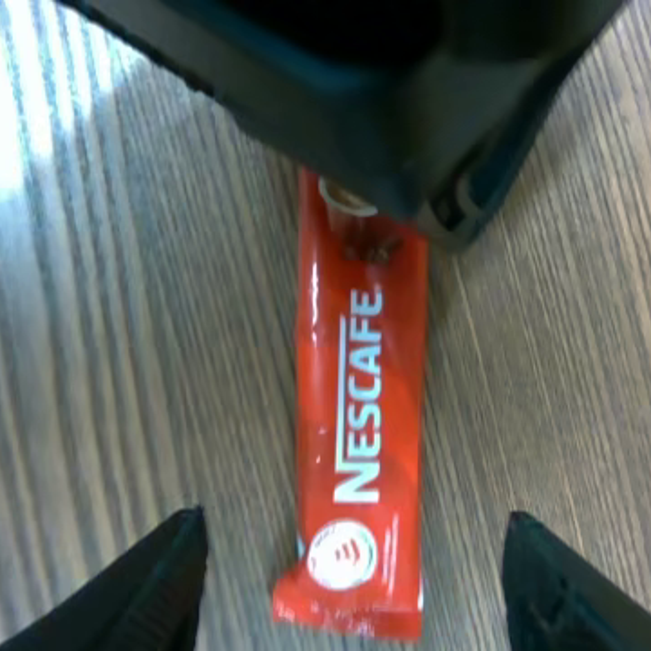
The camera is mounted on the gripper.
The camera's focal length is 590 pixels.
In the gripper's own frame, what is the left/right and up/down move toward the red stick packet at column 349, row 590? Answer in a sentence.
In the gripper's own frame, pointing the fingers straight at the red stick packet at column 349, row 590 calls for a shift of 0.1cm to the left and 3.6cm down.

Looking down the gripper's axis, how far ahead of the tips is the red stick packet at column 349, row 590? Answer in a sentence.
To be level with the red stick packet at column 349, row 590, the gripper must still advance 2.1cm.

